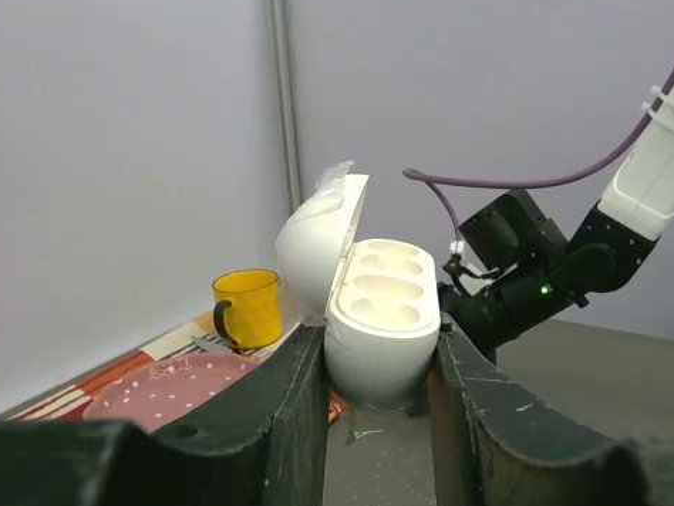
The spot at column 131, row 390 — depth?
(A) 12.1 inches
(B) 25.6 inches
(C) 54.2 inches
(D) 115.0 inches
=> B
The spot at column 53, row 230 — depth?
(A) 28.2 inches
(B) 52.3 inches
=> A
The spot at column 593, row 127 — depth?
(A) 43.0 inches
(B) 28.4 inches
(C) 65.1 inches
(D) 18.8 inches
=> B
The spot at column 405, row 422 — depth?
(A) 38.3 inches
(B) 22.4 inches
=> B
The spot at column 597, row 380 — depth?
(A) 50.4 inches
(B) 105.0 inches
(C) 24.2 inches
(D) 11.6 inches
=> C
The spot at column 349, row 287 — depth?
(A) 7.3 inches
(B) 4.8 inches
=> B
